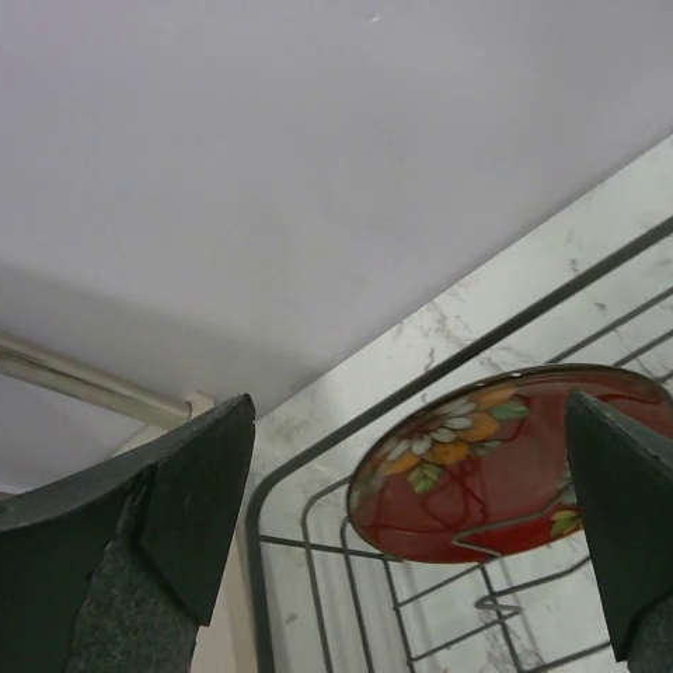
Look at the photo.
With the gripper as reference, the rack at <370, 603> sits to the left.
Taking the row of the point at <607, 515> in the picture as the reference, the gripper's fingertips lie above it.
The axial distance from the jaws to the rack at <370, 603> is 14mm.
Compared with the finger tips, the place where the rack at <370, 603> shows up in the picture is lower.
